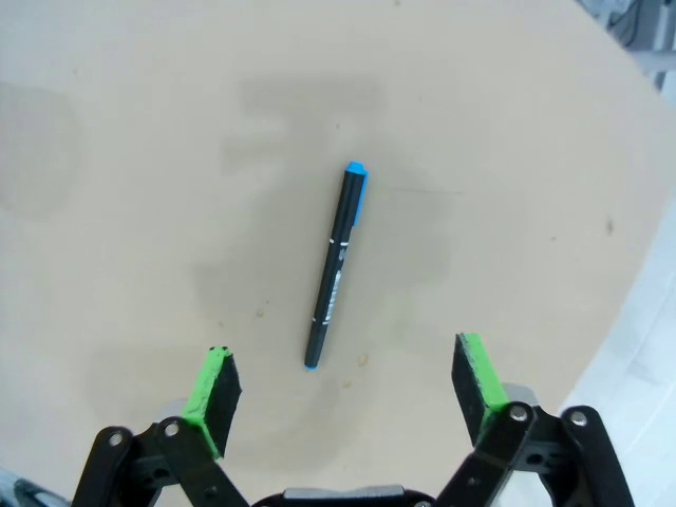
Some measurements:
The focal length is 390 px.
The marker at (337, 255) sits twenty centimetres from the camera.
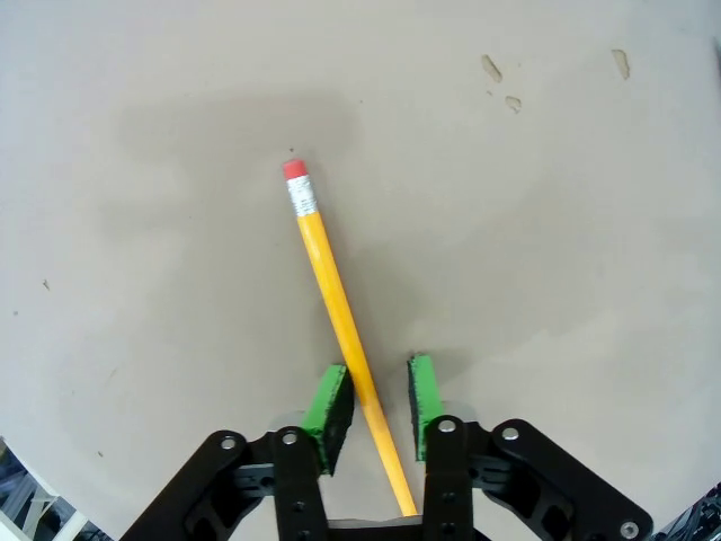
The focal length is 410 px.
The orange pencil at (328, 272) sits thirteen centimetres from the camera.
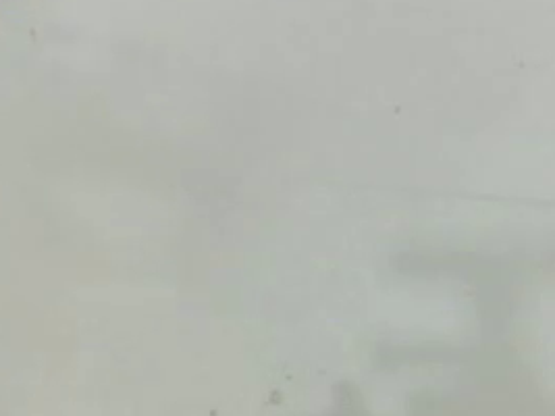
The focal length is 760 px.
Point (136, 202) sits twenty-nine centimetres from the camera.
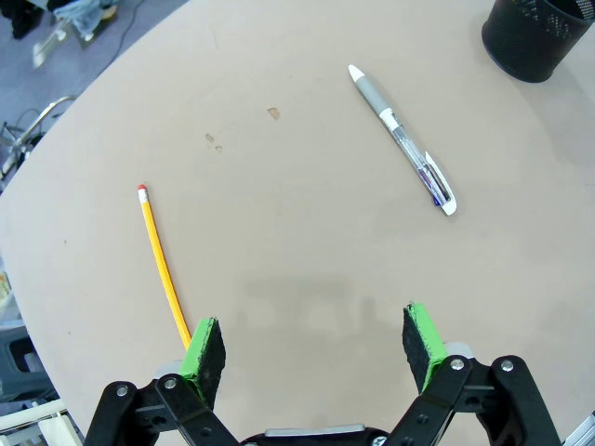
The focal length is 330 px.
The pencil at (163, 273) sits twenty-six centimetres from the camera.
